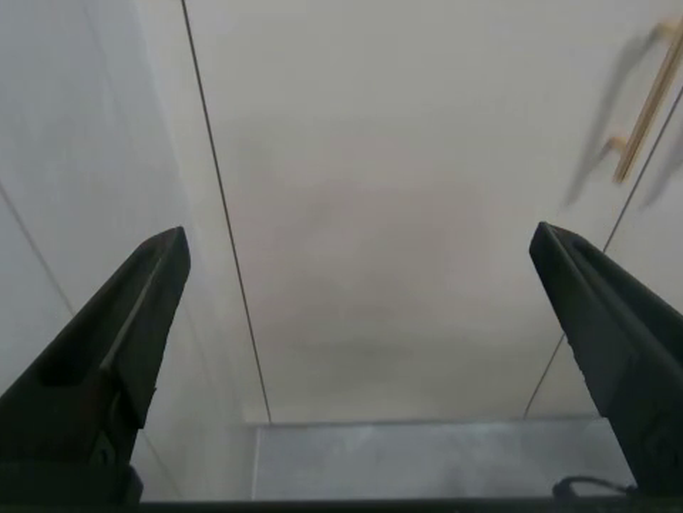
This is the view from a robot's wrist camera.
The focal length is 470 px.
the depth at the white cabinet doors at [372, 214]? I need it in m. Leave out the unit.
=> 0.525
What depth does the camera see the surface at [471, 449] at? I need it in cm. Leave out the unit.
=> 77.3
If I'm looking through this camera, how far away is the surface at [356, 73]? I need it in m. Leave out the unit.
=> 0.422
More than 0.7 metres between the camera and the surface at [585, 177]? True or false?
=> false
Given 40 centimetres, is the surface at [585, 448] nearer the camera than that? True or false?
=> false
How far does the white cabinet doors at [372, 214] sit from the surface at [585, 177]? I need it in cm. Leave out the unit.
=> 22.9
